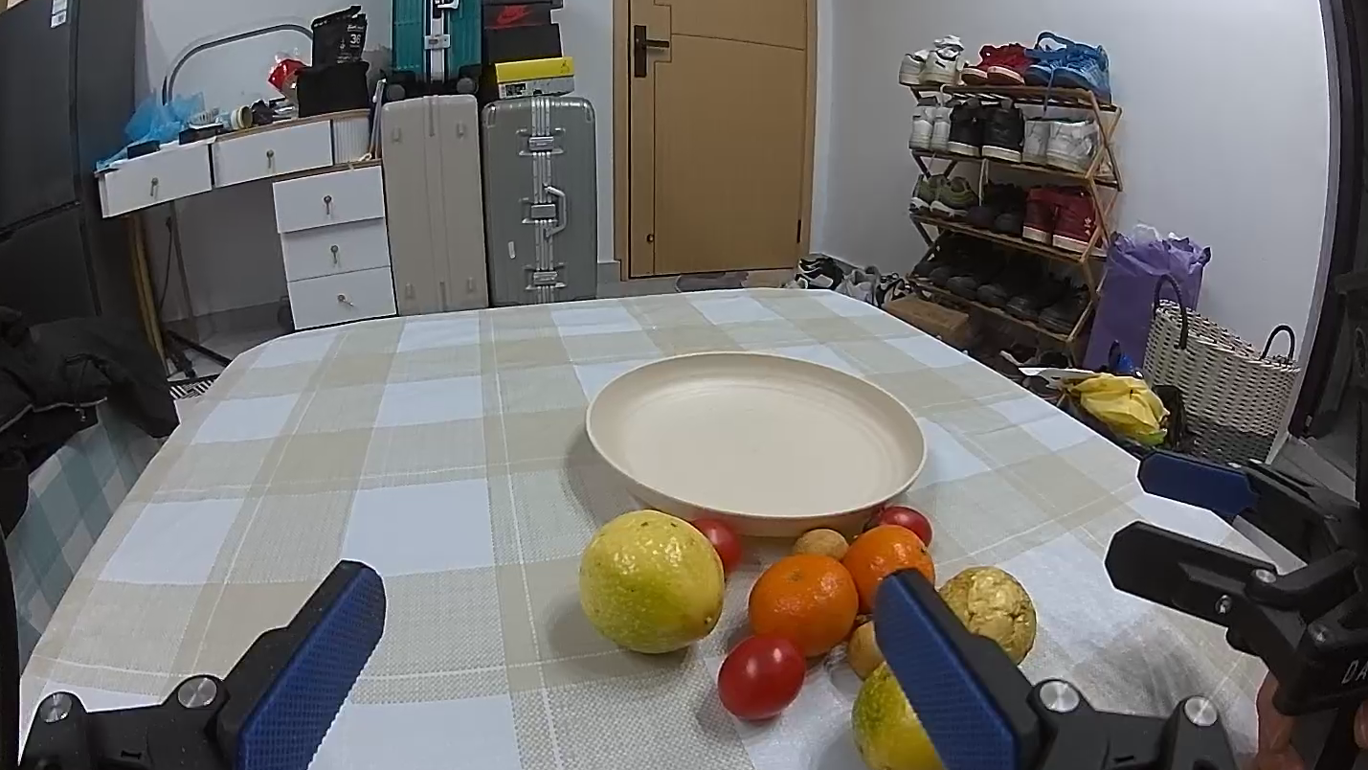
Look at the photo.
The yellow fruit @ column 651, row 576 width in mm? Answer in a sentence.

That'd be about 50 millimetres.

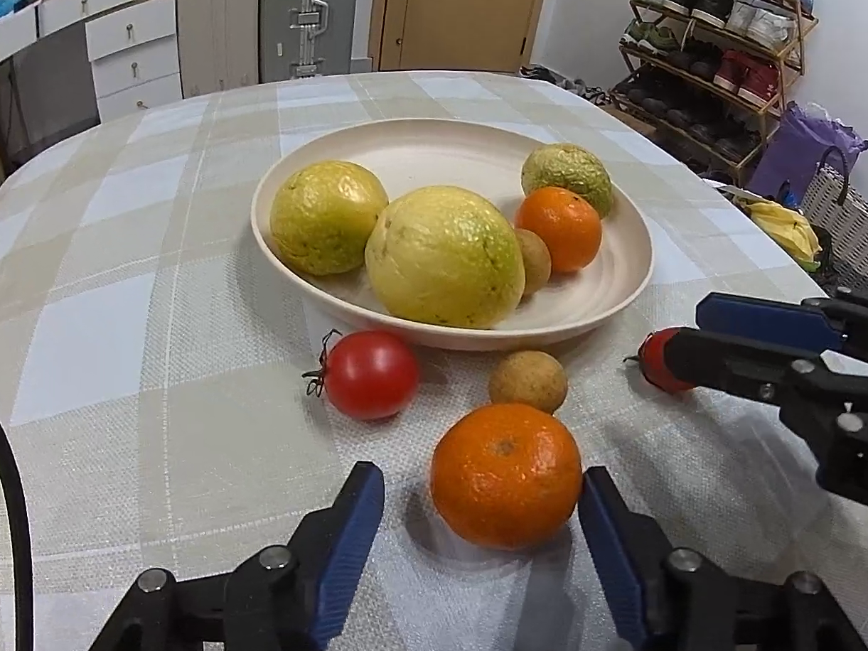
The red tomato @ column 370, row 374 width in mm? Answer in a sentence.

That'd be about 32 millimetres.

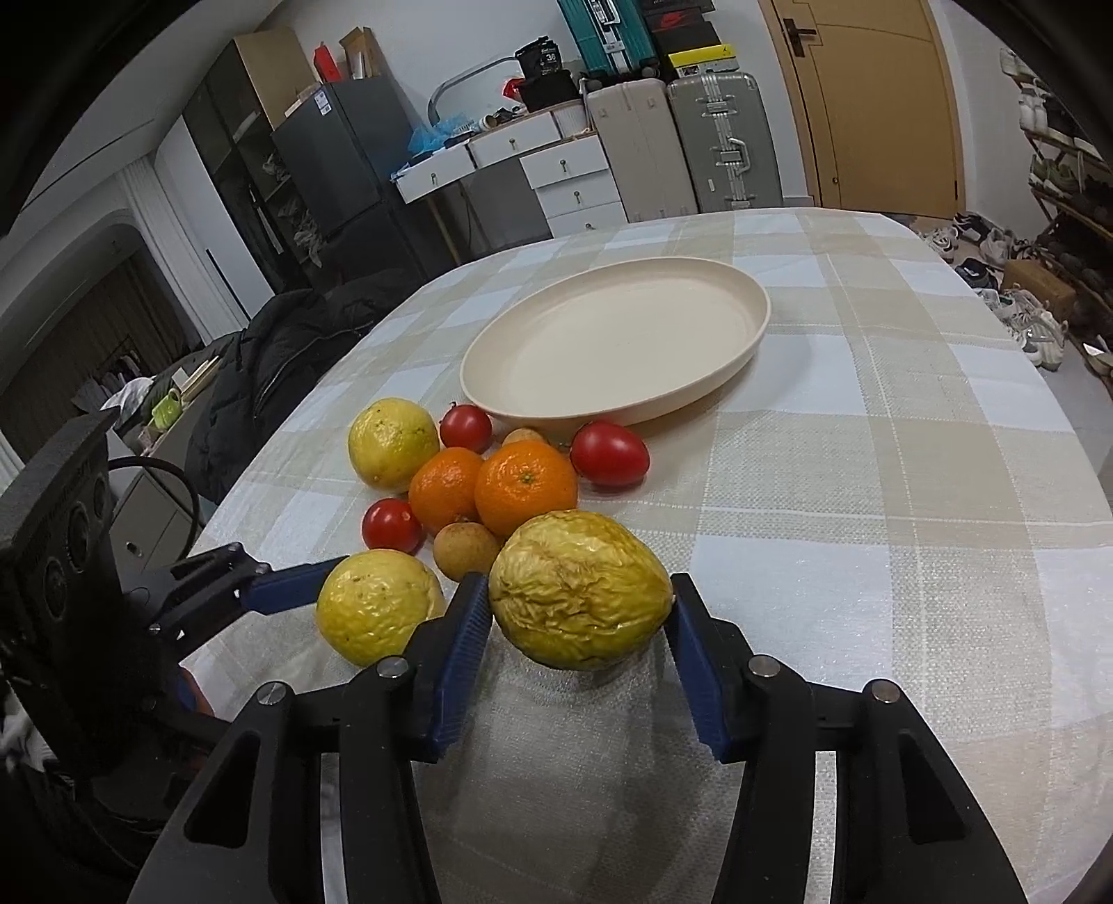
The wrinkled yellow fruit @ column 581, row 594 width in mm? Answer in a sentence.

That'd be about 44 millimetres.

